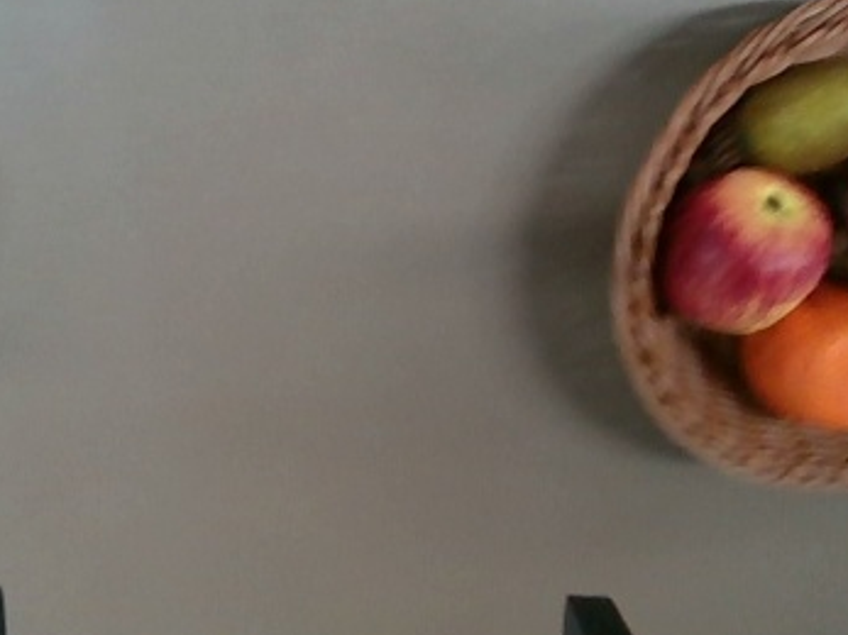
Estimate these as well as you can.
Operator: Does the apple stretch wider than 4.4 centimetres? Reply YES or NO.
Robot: YES.
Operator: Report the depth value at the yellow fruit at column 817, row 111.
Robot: The distance from the camera to the yellow fruit at column 817, row 111 is 41.1 centimetres.
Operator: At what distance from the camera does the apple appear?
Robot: In this image, the depth of the apple is roughly 41.3 centimetres.
